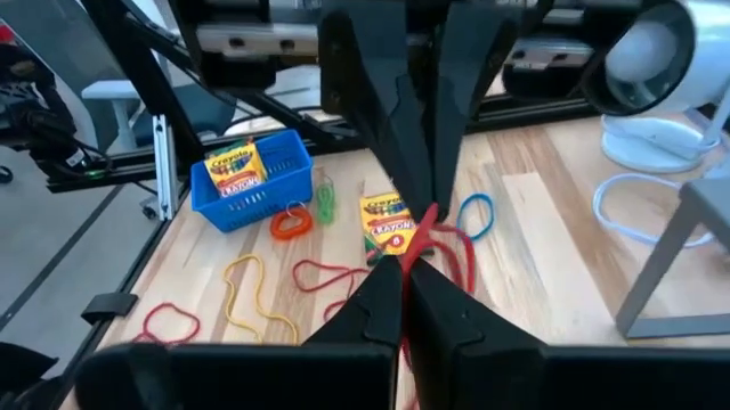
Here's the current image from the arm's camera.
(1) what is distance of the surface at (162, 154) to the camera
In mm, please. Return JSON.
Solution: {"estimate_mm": 537}
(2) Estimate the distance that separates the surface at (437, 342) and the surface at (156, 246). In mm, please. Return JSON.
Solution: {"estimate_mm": 514}
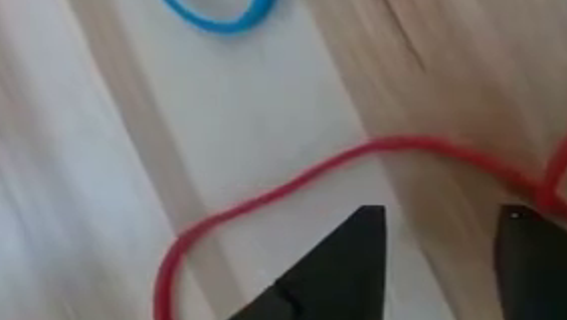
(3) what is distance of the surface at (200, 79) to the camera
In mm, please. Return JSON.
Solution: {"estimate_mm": 118}
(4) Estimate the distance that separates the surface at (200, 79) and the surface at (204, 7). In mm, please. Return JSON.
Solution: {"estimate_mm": 13}
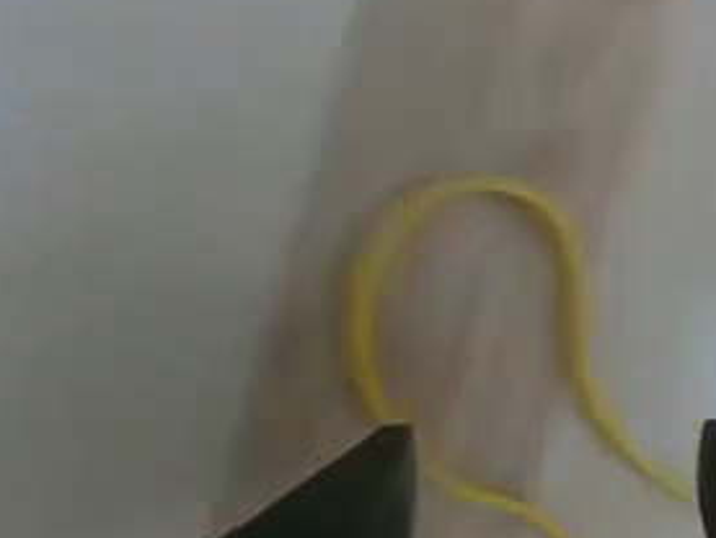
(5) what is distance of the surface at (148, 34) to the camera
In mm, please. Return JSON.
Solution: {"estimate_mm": 107}
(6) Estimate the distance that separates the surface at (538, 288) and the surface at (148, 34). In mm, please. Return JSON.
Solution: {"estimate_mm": 63}
